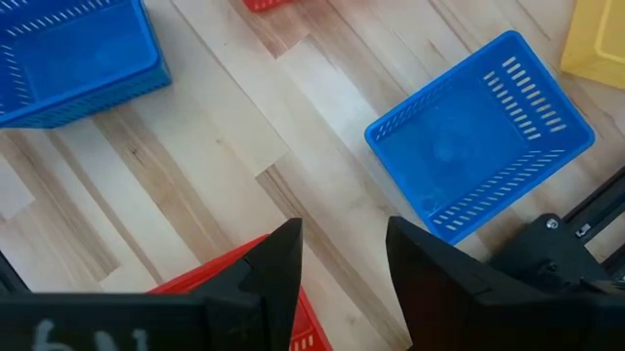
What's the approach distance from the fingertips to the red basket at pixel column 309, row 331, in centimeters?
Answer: ~13.1 centimeters
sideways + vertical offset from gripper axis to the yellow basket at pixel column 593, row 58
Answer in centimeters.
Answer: right 22.5 centimeters and up 5.6 centimeters
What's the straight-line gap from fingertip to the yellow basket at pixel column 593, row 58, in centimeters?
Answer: ~30.1 centimeters
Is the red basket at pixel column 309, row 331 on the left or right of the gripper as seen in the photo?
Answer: left
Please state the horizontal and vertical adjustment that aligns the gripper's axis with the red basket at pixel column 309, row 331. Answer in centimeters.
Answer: left 1.8 centimeters and down 18.3 centimeters
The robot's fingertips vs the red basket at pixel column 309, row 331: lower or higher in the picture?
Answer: higher
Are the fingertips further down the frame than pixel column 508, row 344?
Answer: no
